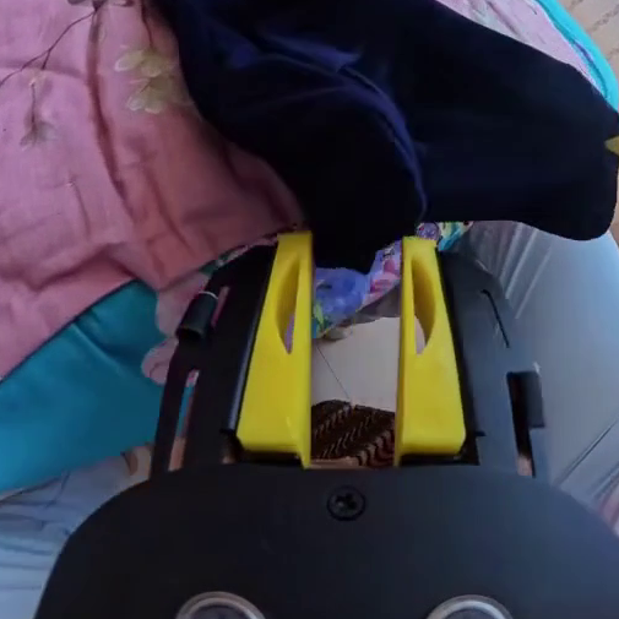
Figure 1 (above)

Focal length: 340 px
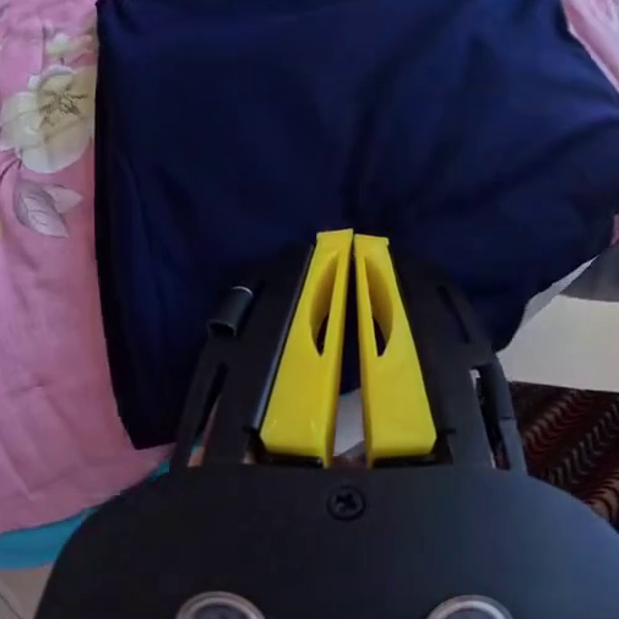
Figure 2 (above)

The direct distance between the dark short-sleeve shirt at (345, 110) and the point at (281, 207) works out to 7.4 centimetres.
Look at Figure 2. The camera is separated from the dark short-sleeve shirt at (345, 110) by 18.6 centimetres.
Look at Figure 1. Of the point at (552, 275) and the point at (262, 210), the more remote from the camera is the point at (552, 275).
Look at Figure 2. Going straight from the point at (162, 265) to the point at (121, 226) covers 3.3 centimetres.
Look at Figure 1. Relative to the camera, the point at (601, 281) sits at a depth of 25.5 centimetres.
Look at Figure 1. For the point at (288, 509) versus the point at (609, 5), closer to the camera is the point at (288, 509).
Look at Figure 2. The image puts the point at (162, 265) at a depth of 17.7 centimetres.
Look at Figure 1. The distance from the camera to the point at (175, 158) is 18.9 centimetres.
